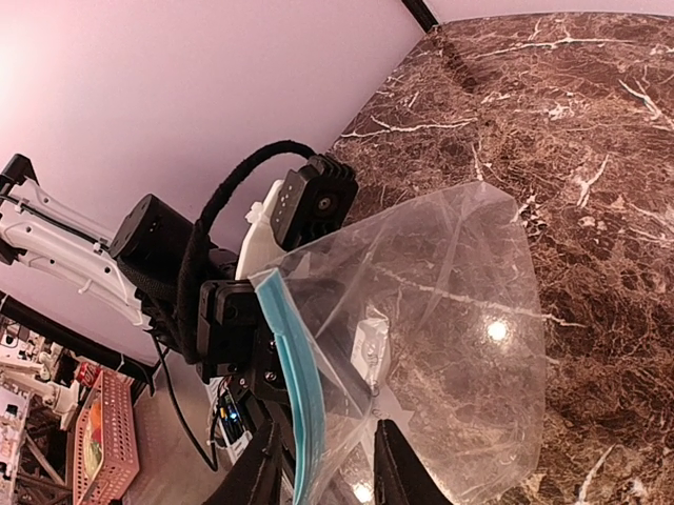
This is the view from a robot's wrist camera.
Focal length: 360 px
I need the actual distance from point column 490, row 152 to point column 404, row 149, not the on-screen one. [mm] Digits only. 144
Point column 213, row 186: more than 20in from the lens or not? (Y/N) Y
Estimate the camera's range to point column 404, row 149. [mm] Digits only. 503
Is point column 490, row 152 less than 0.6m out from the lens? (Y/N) Y
